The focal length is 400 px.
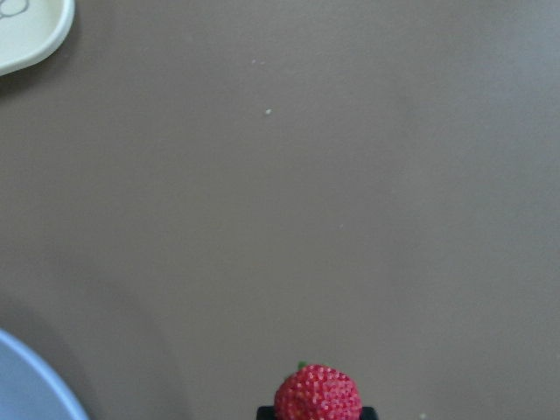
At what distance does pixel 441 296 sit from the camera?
0.209m

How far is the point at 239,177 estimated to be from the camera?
0.725 feet

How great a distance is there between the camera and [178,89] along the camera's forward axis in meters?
0.226

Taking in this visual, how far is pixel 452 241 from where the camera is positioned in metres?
0.210

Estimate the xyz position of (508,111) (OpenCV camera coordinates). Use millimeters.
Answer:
(120, -51, 212)

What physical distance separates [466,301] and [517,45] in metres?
0.138

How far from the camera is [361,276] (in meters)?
0.212

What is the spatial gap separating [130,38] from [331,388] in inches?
8.34

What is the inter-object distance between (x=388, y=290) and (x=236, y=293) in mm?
80

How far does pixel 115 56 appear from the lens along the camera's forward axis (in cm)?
23.0

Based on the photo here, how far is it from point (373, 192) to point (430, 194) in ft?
0.097

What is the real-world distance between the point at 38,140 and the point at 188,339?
0.142m

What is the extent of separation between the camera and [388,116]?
0.712 feet

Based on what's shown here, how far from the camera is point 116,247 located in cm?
22.4

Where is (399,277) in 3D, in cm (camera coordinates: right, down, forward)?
(6.2, 3.6, 21.1)

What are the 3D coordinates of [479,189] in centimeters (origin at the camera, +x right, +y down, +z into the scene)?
(10.4, -1.0, 21.1)

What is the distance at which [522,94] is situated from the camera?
212 millimetres

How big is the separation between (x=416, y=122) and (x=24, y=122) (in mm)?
221
